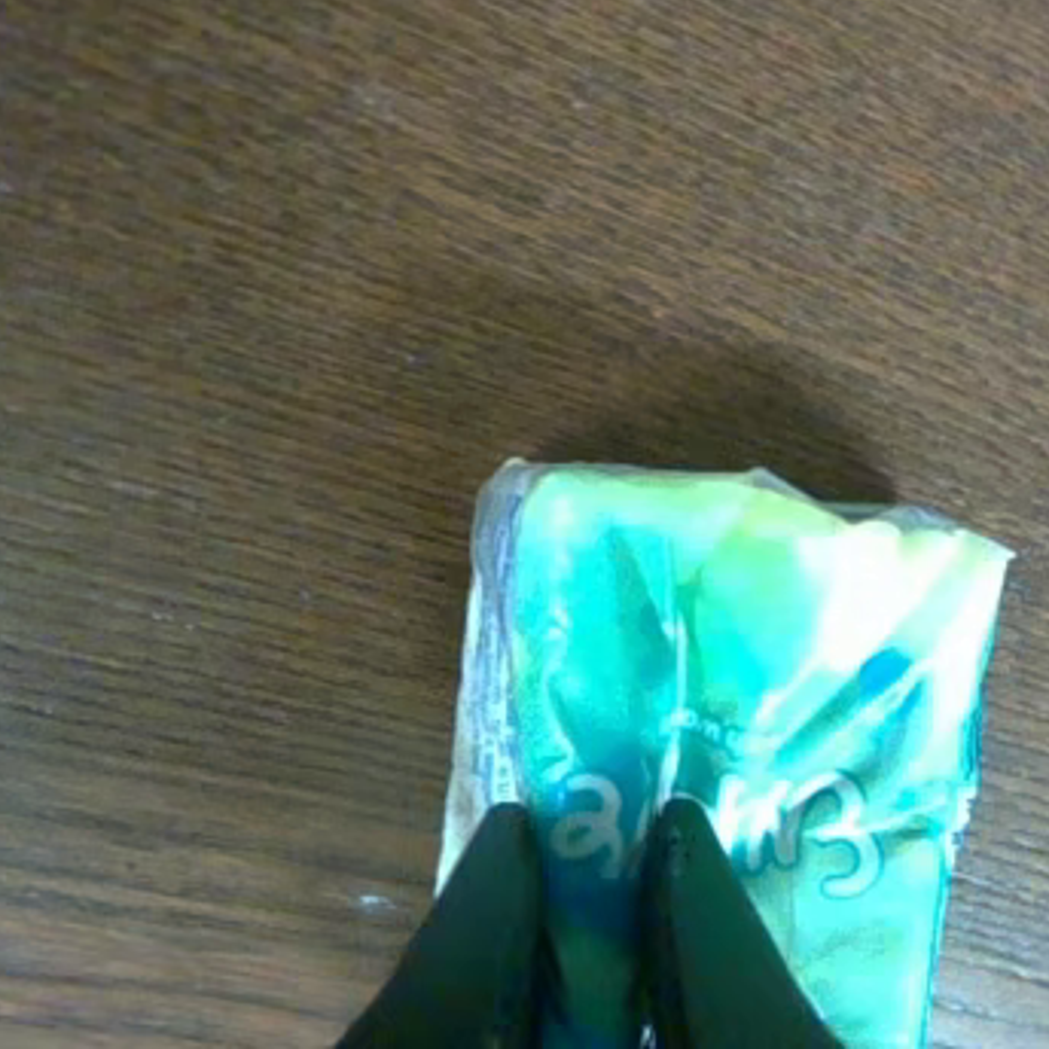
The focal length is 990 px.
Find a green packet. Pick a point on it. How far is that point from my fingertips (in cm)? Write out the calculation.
Where the fingertips would meet: pixel (580, 860), depth: about 9.5 cm
Green packet: pixel (730, 632), depth: about 8.8 cm
Ahead = object depth - fingertip depth = 8.8 - 9.5 = -0.7 cm
Right of the fingertips: about 1.3 cm
Down from the fingertips: about -2.3 cm
Distance = sqrt(ahead^2 + right^2 + down^2) = sqrt((-0.7)^2 + 1.3^2 + (-2.3)^2) = 2.7 cm
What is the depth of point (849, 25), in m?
0.119
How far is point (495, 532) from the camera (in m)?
0.105
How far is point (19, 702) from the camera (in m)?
0.104
